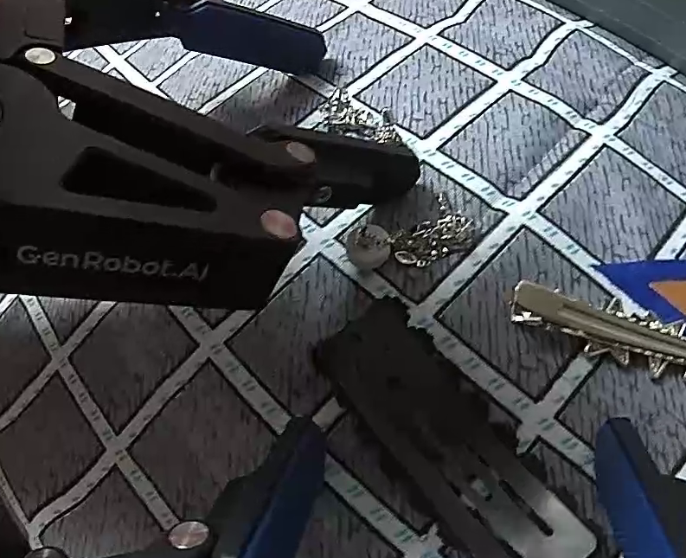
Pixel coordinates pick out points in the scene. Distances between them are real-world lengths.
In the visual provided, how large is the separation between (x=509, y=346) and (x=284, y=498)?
0.070 metres

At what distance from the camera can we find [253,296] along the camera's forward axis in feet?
0.335

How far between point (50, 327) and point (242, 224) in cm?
11.3

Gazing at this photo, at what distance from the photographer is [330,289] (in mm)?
147

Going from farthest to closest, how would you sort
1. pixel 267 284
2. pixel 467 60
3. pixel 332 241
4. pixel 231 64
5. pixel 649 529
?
1. pixel 231 64
2. pixel 467 60
3. pixel 332 241
4. pixel 267 284
5. pixel 649 529

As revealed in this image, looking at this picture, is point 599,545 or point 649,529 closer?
point 649,529

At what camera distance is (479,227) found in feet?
0.481

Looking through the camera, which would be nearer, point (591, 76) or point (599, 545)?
point (599, 545)

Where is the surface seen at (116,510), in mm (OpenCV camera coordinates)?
(-68, 63, 132)

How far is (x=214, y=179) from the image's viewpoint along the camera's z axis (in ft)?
0.342

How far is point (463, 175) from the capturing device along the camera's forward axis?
15.6cm

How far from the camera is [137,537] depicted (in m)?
0.128

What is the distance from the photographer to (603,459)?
3.93 inches

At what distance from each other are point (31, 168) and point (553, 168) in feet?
0.455

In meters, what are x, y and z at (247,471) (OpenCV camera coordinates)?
(-0.026, 0.048, 0.129)

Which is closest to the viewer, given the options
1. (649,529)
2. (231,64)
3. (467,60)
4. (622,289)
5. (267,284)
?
(649,529)

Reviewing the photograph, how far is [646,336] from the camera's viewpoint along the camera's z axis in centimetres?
11.7

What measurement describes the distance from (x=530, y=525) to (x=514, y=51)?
16.2 centimetres

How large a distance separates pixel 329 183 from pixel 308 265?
0.108 feet

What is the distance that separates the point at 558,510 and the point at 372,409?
51 millimetres

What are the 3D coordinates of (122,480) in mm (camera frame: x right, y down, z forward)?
(-66, 55, 136)

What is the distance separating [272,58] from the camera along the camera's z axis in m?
0.181
